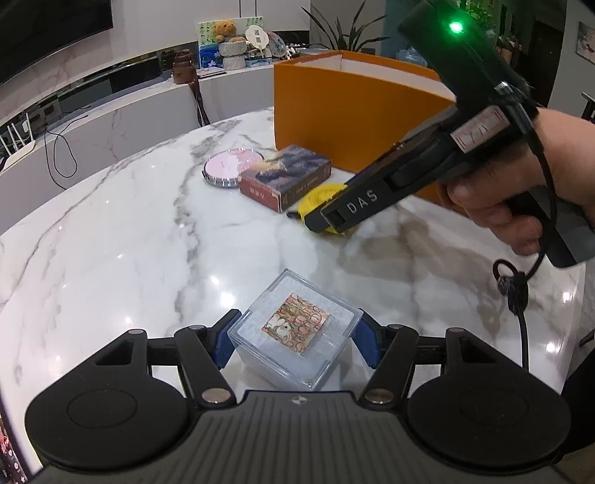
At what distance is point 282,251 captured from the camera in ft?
0.756

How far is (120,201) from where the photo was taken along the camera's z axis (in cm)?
27.9

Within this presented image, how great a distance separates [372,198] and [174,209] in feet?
0.680

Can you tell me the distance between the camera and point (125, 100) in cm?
97.8

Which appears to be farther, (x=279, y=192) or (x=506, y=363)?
(x=279, y=192)

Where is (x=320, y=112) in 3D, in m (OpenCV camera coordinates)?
(0.025, -0.150, 0.280)

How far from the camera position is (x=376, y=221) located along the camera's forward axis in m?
0.259

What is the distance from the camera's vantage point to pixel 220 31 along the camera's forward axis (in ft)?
3.471

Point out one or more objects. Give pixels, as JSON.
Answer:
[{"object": "clear plastic case", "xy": [293, 328]}]

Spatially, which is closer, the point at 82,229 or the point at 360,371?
the point at 360,371

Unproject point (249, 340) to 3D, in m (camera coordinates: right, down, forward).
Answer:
(-0.021, 0.040, 0.115)

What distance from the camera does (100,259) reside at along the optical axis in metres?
0.219

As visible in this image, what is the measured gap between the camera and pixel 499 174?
0.122 m

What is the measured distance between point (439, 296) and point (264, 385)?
14.9cm

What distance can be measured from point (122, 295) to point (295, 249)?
15.3 centimetres

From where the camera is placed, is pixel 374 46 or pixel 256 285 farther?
pixel 374 46

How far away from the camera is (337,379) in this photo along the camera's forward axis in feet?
0.523

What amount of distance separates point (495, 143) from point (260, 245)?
19.2cm
